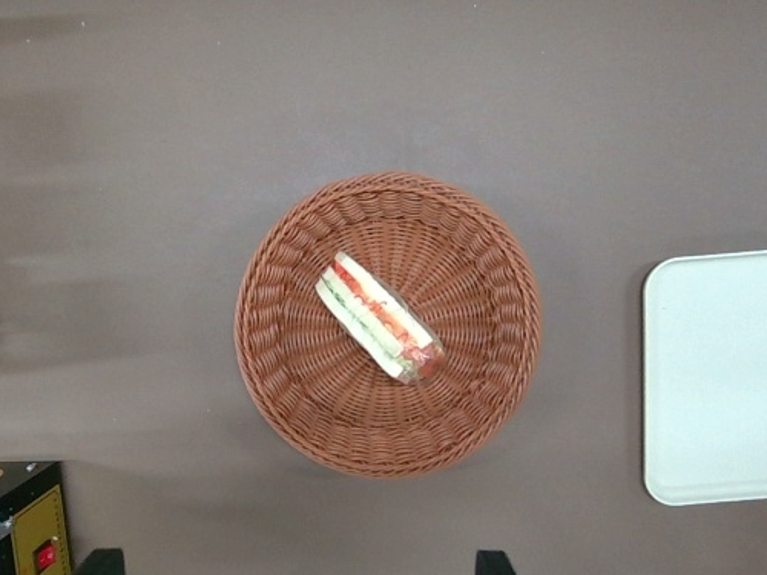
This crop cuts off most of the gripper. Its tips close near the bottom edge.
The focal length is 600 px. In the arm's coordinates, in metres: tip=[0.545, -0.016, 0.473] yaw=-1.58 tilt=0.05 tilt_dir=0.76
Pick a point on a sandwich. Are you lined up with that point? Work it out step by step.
Sandwich: pixel (379, 315)
Spot straight below the gripper: (350, 360)
Error right in the picture ~ 0.029 m
Error up in the picture ~ 0.050 m
Picture right, in the arm's axes = (cos(yaw), sin(yaw)) = (cos(-1.58), sin(-1.58)) = (-0.009, -1.000)
Picture up, in the arm's axes = (-sin(yaw), cos(yaw)) = (1.000, -0.009)
Move = error right * picture right + error up * picture up = 0.029 * (-0.009, -1.000) + 0.050 * (1.000, -0.009) = (0.050, -0.029) m
Target = tip + move = (0.545, -0.016) + (0.050, -0.029) = (0.595, -0.045) m
Length of the move = sqrt(0.050**2 + (-0.029)**2) = 0.058 m
Lined up (within 0.02 m)? 0.058 >= 0.02, so no
